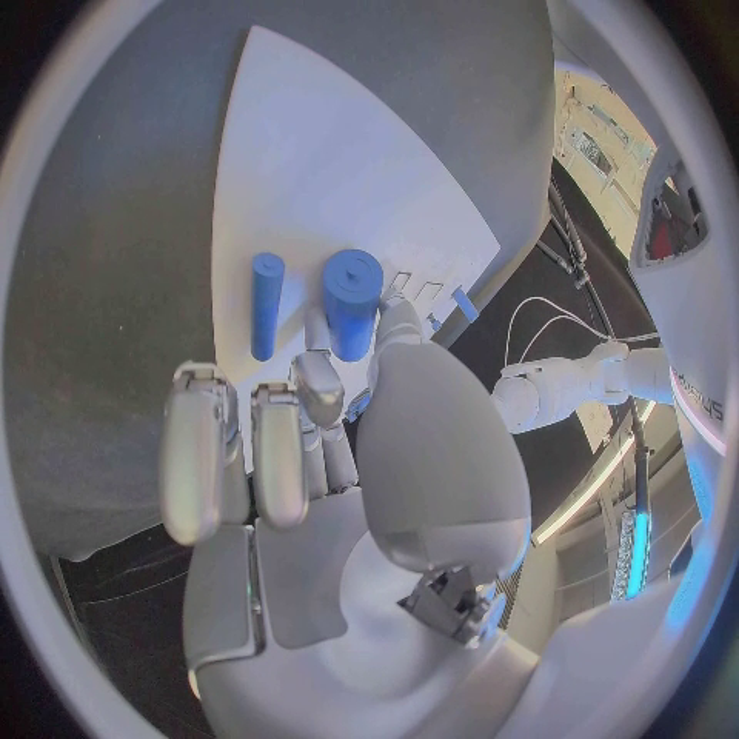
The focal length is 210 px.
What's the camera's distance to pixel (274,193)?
65 millimetres
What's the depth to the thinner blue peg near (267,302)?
84 millimetres
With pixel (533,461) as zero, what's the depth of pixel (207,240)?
-754 millimetres
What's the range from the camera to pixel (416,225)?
130 millimetres
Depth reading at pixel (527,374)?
338 millimetres
